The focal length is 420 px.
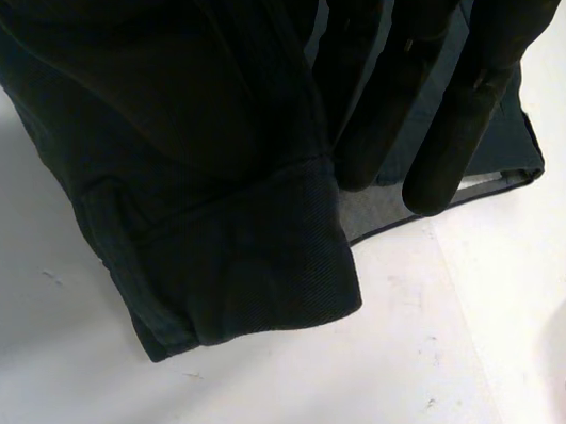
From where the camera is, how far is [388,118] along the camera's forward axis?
12.7cm

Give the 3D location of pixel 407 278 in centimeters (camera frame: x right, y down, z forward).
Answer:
(7.1, 3.8, 23.8)

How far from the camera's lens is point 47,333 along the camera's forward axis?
143 mm

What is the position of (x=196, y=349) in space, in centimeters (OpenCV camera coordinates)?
(-3.4, 5.4, 16.7)

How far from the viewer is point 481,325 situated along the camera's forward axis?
0.264 m

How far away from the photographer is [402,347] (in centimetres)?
22.4

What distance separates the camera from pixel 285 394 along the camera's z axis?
0.182 m

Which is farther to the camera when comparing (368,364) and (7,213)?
(368,364)

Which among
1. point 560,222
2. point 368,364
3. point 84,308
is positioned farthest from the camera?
point 560,222

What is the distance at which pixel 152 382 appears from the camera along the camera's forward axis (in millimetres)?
156

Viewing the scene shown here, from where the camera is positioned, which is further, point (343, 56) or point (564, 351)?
point (564, 351)

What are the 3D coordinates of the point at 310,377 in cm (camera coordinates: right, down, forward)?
(1.3, 7.5, 19.1)

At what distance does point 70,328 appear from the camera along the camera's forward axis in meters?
0.147

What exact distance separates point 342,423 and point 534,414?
0.537 ft

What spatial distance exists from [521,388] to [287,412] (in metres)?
0.182

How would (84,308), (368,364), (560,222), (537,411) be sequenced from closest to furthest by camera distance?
(84,308), (368,364), (537,411), (560,222)

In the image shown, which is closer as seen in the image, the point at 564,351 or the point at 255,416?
the point at 255,416

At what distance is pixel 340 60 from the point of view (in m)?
0.124

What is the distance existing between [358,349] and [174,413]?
3.66 inches

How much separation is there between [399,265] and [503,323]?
0.333 ft

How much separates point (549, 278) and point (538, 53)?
234 mm

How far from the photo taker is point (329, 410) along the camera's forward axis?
19.2 cm

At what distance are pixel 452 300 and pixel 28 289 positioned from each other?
22.1cm
